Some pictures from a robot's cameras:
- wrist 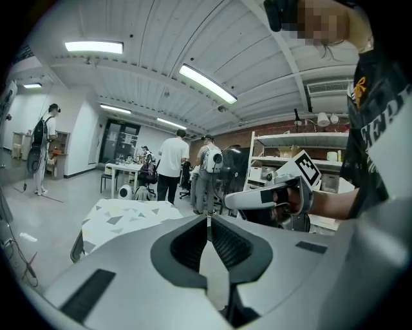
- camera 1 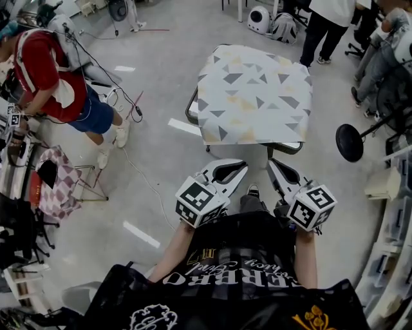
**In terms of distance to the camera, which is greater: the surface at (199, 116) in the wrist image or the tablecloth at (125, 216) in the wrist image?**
The surface at (199, 116) in the wrist image sits farther back.

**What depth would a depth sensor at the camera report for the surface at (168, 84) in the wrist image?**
About 1.85 meters.

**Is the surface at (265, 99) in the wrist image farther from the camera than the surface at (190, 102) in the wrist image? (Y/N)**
N

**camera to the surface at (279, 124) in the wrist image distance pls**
The depth is 2.19 meters.

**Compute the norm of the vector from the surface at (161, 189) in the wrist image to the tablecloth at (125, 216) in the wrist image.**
approx 1.27 meters

